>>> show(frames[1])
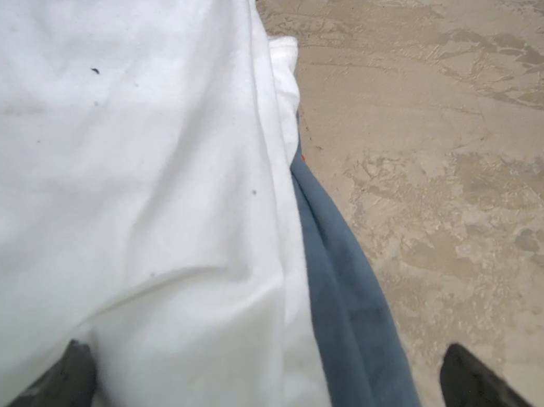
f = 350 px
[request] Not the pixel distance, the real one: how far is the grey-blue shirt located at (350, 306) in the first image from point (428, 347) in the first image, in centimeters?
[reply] Around 4.9 centimeters.
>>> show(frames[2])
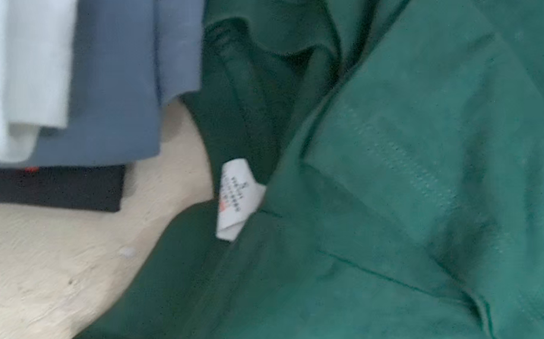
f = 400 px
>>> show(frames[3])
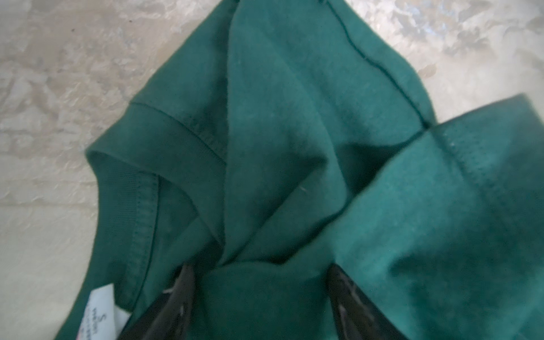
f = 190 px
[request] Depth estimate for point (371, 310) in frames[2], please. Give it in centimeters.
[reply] That's 15.8 centimeters.
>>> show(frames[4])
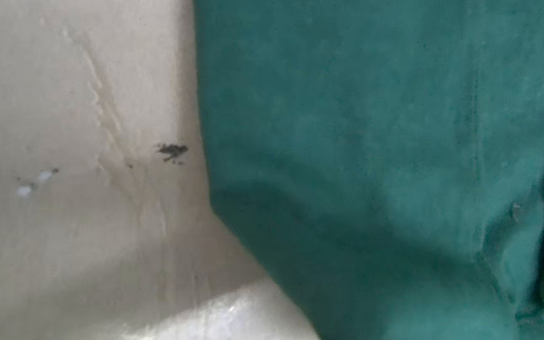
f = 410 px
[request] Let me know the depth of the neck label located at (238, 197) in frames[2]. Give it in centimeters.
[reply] 14.6 centimeters, roughly.
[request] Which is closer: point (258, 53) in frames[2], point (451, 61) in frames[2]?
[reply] Point (451, 61) in frames[2] is closest.
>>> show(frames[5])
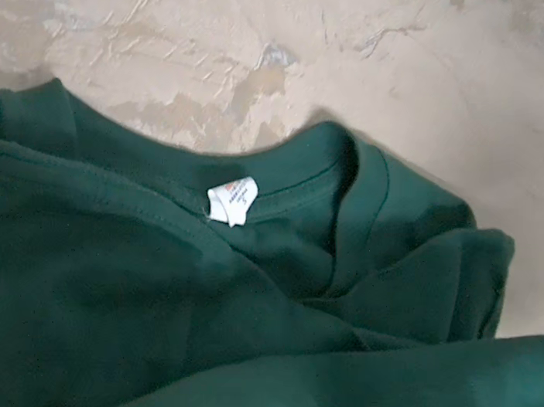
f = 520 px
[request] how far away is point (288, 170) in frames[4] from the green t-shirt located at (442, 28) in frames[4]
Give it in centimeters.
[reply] Just about 6.9 centimeters.
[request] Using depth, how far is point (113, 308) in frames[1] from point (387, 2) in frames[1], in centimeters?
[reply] Straight line: 37.3 centimeters.
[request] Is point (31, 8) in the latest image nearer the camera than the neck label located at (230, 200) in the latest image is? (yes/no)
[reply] yes
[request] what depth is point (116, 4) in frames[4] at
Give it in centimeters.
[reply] Point (116, 4) in frames[4] sits about 12.4 centimeters away.
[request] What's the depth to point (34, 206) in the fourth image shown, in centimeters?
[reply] Depth: 13.1 centimeters.
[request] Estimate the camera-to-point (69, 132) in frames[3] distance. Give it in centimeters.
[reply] 10.1 centimeters, roughly.
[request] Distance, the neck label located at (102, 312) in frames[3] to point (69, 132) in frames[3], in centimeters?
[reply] Somewhere around 8.6 centimeters.
